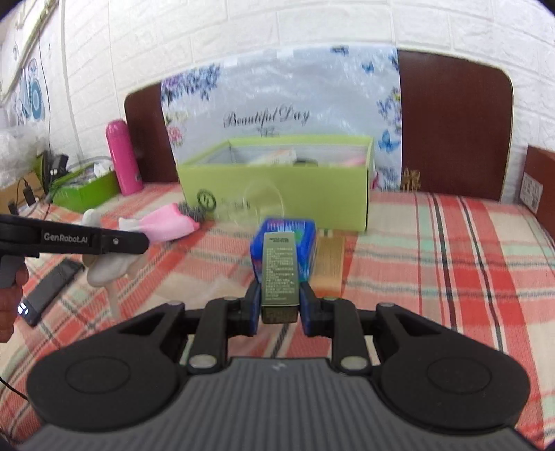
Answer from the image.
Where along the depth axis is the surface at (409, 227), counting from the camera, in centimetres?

31.2 centimetres

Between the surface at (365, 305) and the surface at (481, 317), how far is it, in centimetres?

12.3 centimetres

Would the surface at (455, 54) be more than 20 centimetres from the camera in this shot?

yes

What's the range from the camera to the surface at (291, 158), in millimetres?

449 millimetres

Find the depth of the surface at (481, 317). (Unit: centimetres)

17.8 centimetres

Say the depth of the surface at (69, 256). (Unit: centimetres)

34.7 centimetres

